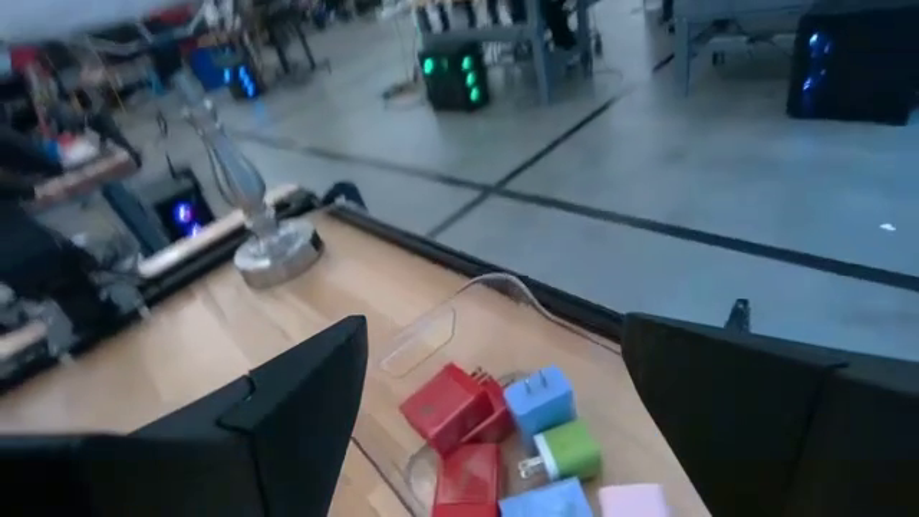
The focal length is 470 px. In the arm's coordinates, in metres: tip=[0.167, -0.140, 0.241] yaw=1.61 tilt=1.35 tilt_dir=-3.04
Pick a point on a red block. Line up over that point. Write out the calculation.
Red block: pixel (467, 494)
Spot straight below the gripper: below the image
Error right in the image ~ -0.063 m
Error up in the image ~ 0.090 m
Image right, in the arm's axes = (cos(yaw), sin(yaw)) = (cos(1.61), sin(1.61)) = (-0.039, 0.999)
Image up, in the arm's axes = (-sin(yaw), cos(yaw)) = (-0.999, -0.039)
Move = error right * image right + error up * image up = -0.063 * (-0.039, 0.999) + 0.090 * (-0.999, -0.039) = (-0.087, -0.066) m
Target = tip + move = (0.167, -0.140) + (-0.087, -0.066) = (0.080, -0.206) m
Distance to move = sqrt((-0.087)**2 + (-0.066)**2) = 0.109 m
Lined up already (within 0.02 m)? 0.109 >= 0.02, so no
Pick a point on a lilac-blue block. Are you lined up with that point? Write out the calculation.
Lilac-blue block: pixel (537, 395)
Spot straight below the gripper: below the image
Error right in the image ~ -0.003 m
Error up in the image ~ 0.141 m
Image right, in the arm's axes = (cos(yaw), sin(yaw)) = (cos(1.61), sin(1.61)) = (-0.039, 0.999)
Image up, in the arm's axes = (-sin(yaw), cos(yaw)) = (-0.999, -0.039)
Move = error right * image right + error up * image up = -0.003 * (-0.039, 0.999) + 0.141 * (-0.999, -0.039) = (-0.141, -0.008) m
Target = tip + move = (0.167, -0.140) + (-0.141, -0.008) = (0.026, -0.148) m
Distance to move = sqrt((-0.141)**2 + (-0.008)**2) = 0.141 m
Lined up (within 0.02 m)? 0.141 >= 0.02, so no
